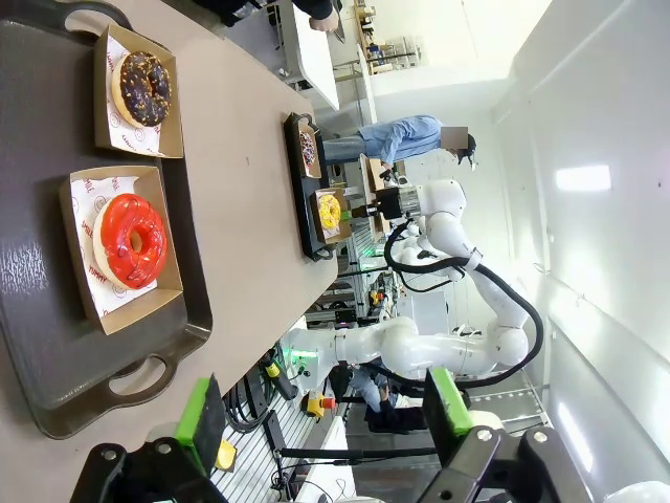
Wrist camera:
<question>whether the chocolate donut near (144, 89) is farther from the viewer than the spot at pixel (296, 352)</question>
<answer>nope</answer>
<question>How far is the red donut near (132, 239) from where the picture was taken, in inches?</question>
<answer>Around 13.6 in.</answer>
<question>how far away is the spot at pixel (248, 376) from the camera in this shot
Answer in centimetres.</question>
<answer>I'd estimate 85.6 cm.</answer>
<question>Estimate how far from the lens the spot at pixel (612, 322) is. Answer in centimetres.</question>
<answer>Close to 230.1 cm.</answer>
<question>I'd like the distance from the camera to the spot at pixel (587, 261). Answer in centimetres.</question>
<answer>Somewhere near 270.2 cm.</answer>
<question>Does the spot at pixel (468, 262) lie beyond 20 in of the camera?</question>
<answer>yep</answer>
